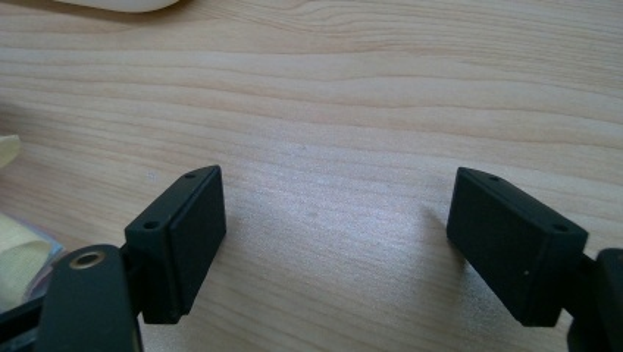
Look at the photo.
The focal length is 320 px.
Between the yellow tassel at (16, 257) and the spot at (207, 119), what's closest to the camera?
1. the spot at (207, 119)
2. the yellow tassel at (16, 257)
2
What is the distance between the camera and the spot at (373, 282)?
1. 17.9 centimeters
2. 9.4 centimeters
2
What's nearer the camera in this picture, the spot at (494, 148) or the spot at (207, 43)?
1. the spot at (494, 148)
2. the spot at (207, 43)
1
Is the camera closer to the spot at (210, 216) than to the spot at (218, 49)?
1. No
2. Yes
2
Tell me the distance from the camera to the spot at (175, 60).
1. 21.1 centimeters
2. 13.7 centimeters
2
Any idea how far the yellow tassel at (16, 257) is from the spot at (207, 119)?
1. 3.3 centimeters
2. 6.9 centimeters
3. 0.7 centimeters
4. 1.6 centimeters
2
